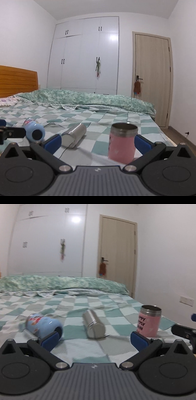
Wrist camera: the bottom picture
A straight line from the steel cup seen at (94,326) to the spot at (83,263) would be 2048 mm long.
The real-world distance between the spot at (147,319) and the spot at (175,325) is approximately 189 mm.
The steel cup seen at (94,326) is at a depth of 354 mm.
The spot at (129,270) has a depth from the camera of 2410 mm.
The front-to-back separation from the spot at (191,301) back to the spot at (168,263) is 384 mm.
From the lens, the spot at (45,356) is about 65 mm away.
